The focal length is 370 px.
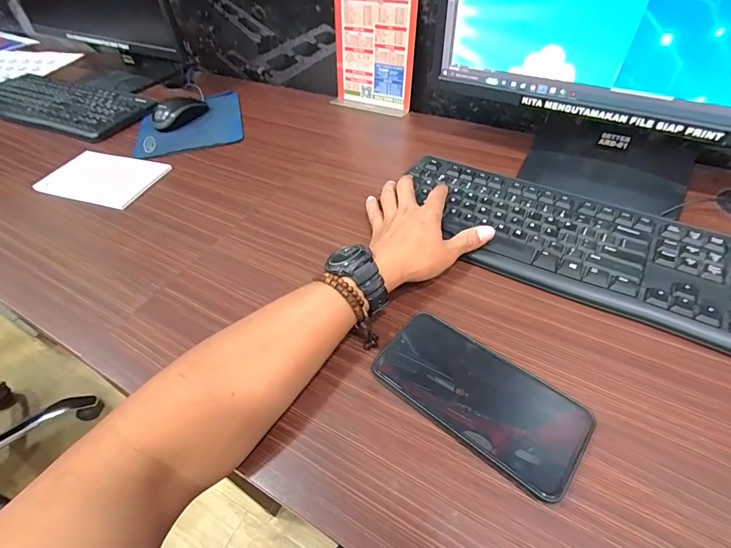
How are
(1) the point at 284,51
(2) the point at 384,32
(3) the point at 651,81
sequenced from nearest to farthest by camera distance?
(3) the point at 651,81 → (2) the point at 384,32 → (1) the point at 284,51

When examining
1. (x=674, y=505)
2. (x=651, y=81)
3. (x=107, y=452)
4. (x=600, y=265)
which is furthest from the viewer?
(x=651, y=81)

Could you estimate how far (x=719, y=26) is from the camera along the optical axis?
356 mm

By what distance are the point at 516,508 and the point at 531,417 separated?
0.206ft

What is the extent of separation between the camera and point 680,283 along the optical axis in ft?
1.15

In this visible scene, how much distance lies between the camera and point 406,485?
265mm

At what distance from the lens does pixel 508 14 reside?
44.4cm

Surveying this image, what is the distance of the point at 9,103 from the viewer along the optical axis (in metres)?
0.72

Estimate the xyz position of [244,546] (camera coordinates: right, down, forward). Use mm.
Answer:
(-285, 644, 874)

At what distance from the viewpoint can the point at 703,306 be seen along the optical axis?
0.33 metres

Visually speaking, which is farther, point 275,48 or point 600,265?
point 275,48

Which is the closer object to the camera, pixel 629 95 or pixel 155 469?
pixel 155 469

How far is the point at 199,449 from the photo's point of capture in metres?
0.24

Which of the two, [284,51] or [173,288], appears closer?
[173,288]

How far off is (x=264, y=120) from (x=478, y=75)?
38.5 centimetres

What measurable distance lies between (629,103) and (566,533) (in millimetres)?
446

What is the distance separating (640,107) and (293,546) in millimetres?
1050

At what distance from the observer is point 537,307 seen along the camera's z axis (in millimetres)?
368

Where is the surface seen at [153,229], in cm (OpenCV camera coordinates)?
(-25.6, -5.4, 44.8)

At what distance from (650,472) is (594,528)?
0.203 feet

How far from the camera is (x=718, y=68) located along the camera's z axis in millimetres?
373

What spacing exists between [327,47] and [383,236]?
1.743 ft

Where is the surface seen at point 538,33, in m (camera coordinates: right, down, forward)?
(0.204, -0.284, 0.440)
